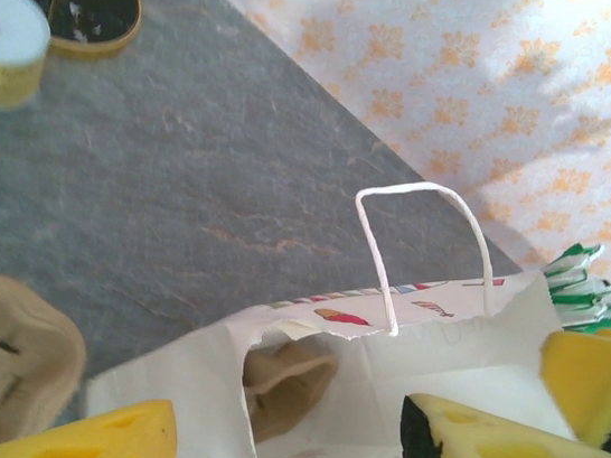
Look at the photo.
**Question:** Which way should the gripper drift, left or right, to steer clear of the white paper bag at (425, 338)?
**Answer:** left

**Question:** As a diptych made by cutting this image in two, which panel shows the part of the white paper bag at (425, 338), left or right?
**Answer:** right

